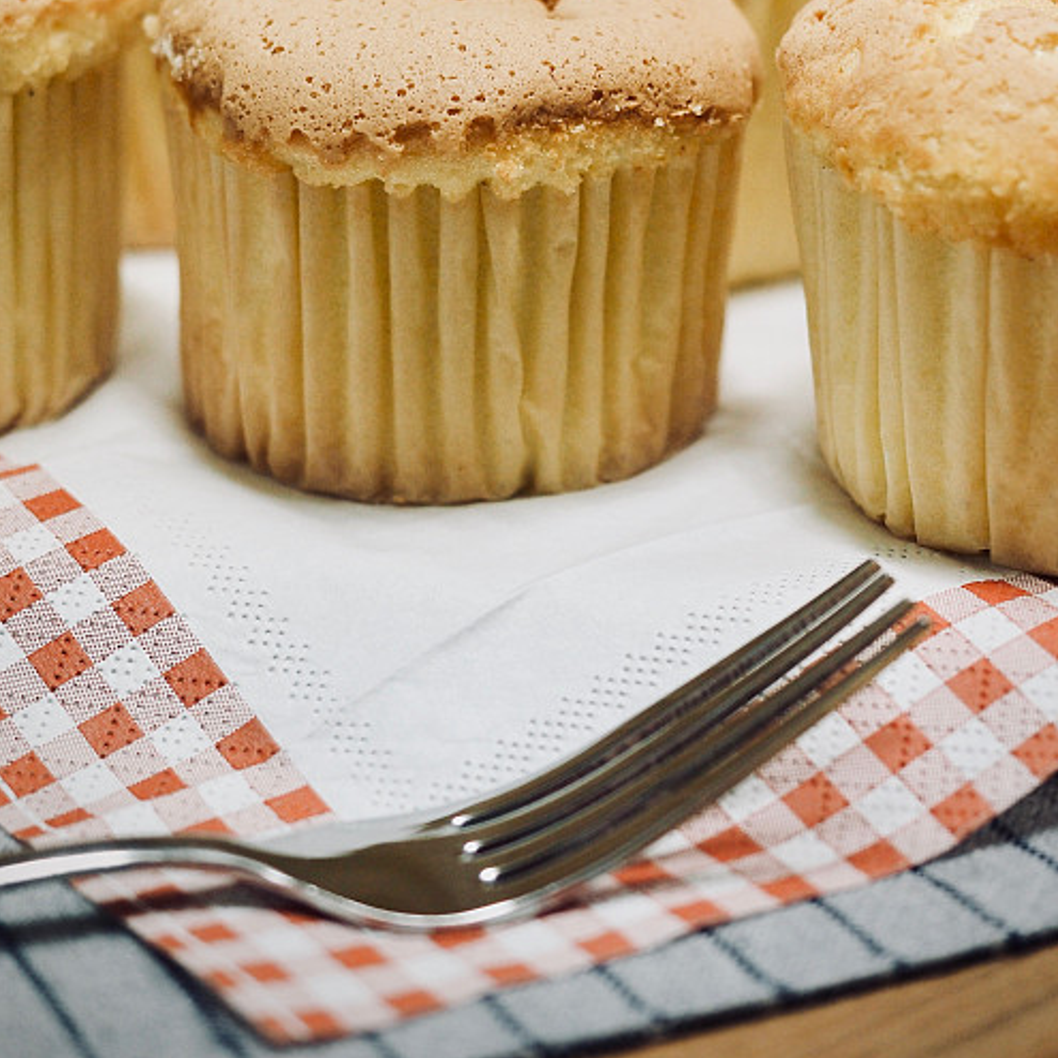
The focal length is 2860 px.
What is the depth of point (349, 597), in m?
0.29
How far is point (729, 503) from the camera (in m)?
0.31
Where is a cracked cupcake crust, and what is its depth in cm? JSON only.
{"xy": [445, 45], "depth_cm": 30.2}
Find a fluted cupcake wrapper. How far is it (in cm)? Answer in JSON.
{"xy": [454, 321], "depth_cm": 30.7}
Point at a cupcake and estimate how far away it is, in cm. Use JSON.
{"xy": [452, 204], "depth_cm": 30.3}
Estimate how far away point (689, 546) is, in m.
0.30
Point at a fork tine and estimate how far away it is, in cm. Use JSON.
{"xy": [695, 770], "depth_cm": 27.1}
